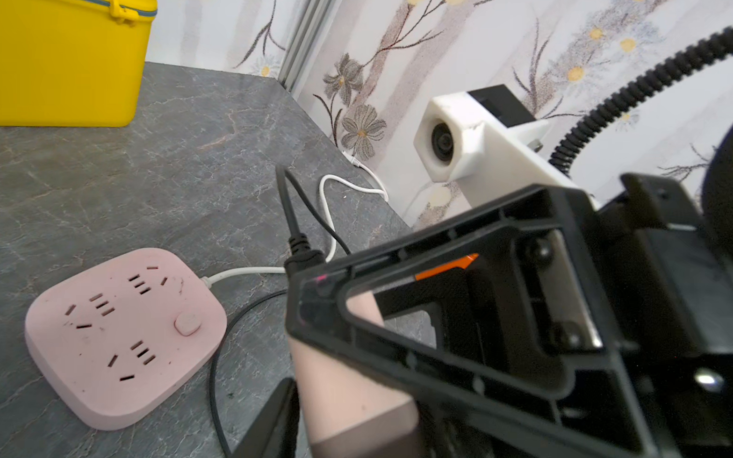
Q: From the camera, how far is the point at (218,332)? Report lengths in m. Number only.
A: 0.239
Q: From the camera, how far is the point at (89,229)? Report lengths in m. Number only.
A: 0.255
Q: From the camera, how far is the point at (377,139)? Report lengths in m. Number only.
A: 0.677
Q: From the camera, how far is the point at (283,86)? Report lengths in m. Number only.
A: 0.713
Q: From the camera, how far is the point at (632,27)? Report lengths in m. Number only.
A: 0.442
